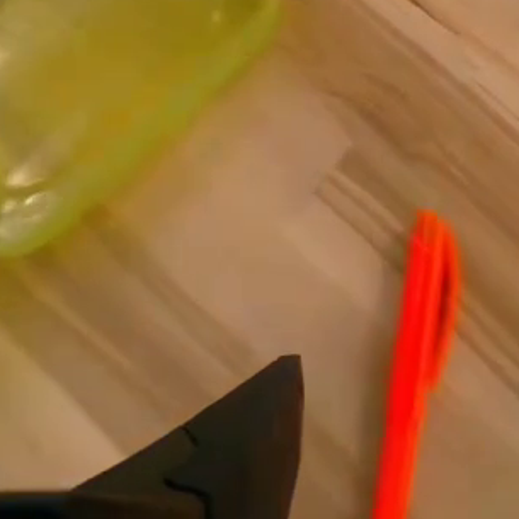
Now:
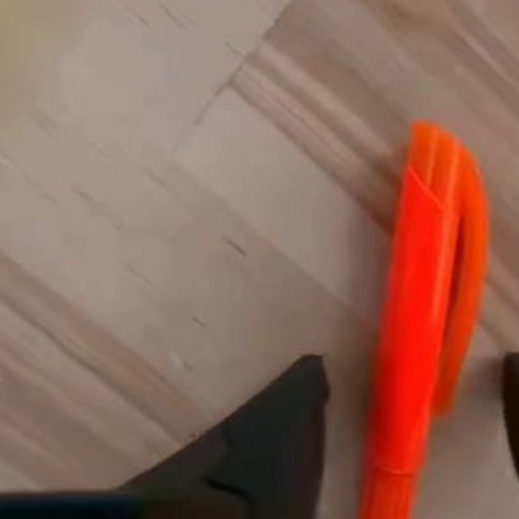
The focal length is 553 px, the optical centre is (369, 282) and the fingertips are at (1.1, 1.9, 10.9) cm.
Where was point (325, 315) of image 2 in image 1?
[362, 323]
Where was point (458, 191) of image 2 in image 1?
[443, 250]
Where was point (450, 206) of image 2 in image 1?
[438, 259]
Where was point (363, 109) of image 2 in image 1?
[389, 205]
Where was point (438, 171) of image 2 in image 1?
[431, 237]
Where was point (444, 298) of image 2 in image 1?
[436, 313]
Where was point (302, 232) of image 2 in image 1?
[350, 275]
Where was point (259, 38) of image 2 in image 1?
[332, 167]
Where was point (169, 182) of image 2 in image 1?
[276, 246]
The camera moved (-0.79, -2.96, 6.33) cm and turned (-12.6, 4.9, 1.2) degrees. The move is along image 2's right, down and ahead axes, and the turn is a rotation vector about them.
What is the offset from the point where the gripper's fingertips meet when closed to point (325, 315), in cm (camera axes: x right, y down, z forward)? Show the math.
Match in image 1: (362, 323)
Lens distortion: small
Corrected for the turn = (362, 323) rotated by (12.6, -4.9, -1.2) degrees = (314, 201)
Disparity in y = 201 - 315 = -114 px
Pixels from centre = 201 - 282 = -81 px
Depth = (focal length × move down - pixels from centre × move ahead) / disparity = (553 × (-2.96) - (-81) × 6.33) / (-114) = (-1636.88 - (-512.73)) / (-114) = -1124.15 / (-114) = 9.9 cm
Right of the camera = (x - centre x) × depth / focal length = (325 - 369) × 9.9 / 553 = -0.8 cm
Down from the camera = (y - centre y) × depth / focal length = (315 - 282) × 9.9 / 553 = 0.6 cm
From the fingertips = (right, down, depth) - fingertips = (-0.8, 0.6, 9.9) - (1.1, 1.9, 10.9) = (-1.9, -1.3, -1.0) cm
Between the fingers? maybe
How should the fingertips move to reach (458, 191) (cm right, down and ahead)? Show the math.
Match in image 1: (443, 250)
Lens distortion: small
Corrected for the turn = (443, 250) rotated by (12.6, -4.9, -1.2) degrees = (395, 124)
Disparity in y = 124 - 191 = -67 px
Pixels from centre = 124 - 282 = -158 px
Depth = (focal length × move down - pixels from centre × move ahead) / disparity = (553 × (-2.96) - (-158) × 6.33) / (-67) = (-1636.88 - (-1000.14)) / (-67) = -636.74 / (-67) = 9.5 cm
Right of the camera = (x - centre x) × depth / focal length = (458 - 369) × 9.5 / 553 = 1.5 cm
Down from the camera = (y - centre y) × depth / focal length = (191 - 282) × 9.5 / 553 = -1.6 cm
From the fingertips = (right, down, depth) - fingertips = (1.5, -1.6, 9.5) - (1.1, 1.9, 10.9) = (0.4, -3.5, -1.4) cm
Between the fingers? no
